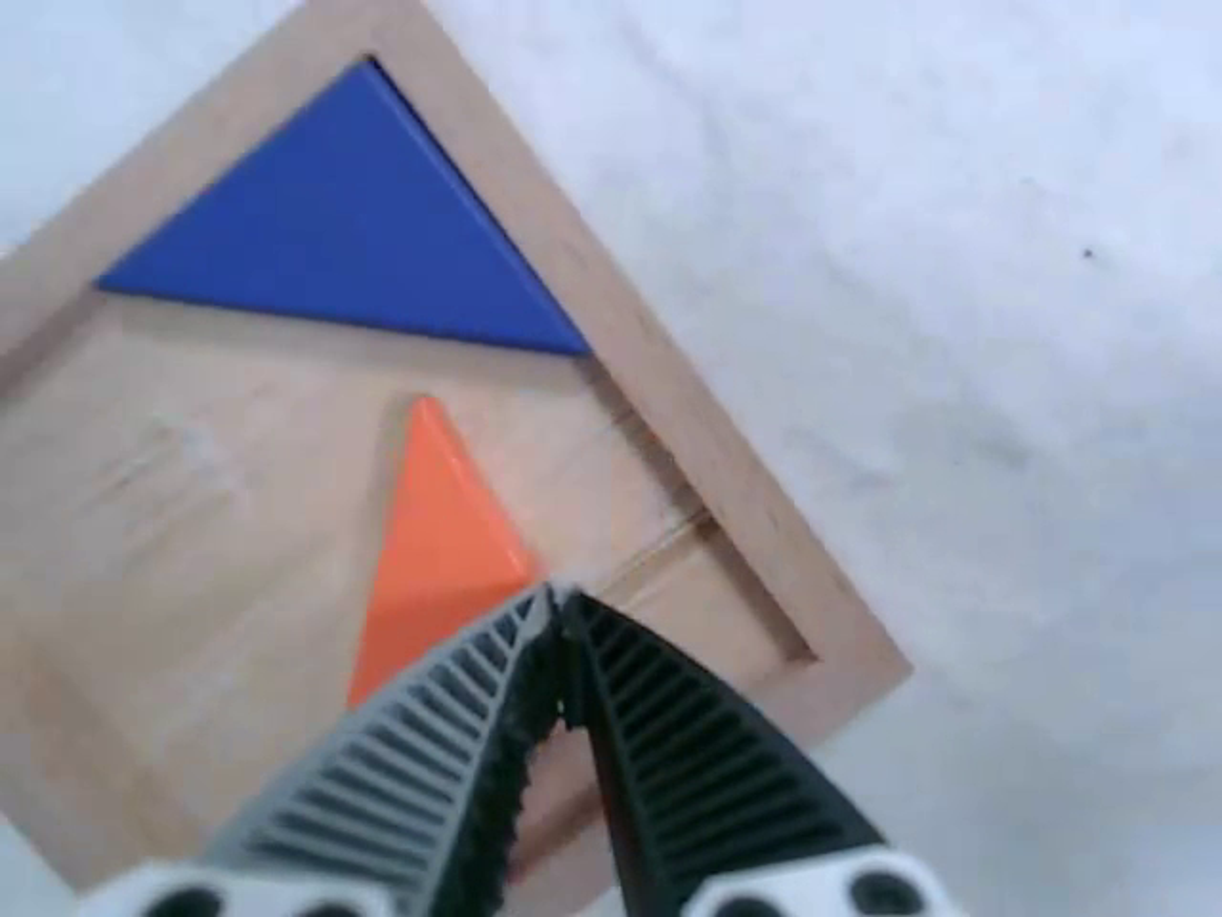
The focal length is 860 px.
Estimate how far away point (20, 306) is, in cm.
12.6
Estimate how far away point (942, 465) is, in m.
0.12
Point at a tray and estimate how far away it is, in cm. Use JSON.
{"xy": [669, 411], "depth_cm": 12.4}
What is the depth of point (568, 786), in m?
0.13
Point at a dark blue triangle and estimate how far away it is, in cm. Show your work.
Location: (361, 228)
Edge pixels: (343, 321), (378, 65)
Size in the image = sqrt((378 - 343)^2 + (321 - 65)^2) = 258 px
Real size ≈ 3.5 cm
Distance = focal length * real size / size in the image = 860 * 3.5 / 258 = 11.7 cm
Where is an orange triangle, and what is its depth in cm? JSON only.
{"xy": [438, 554], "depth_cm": 12.6}
